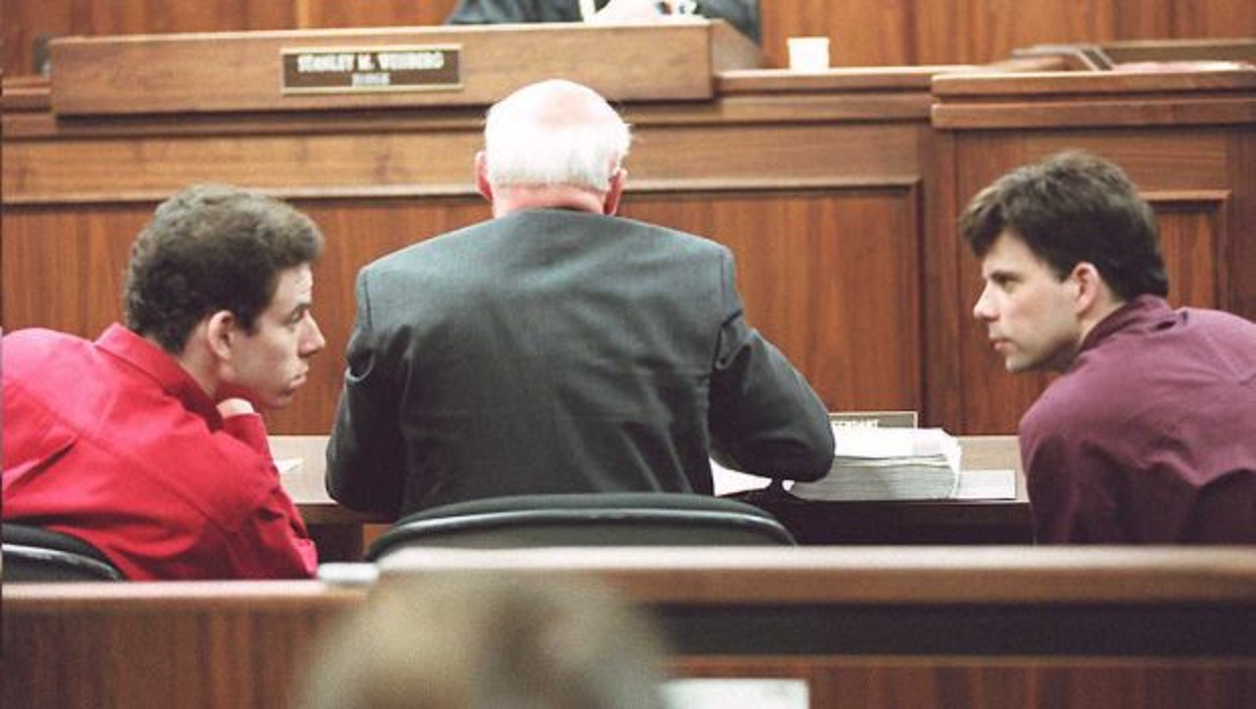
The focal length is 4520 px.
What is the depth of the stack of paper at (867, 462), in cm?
632.4
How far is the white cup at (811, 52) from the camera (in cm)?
1132.8
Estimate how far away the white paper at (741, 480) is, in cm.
680.9
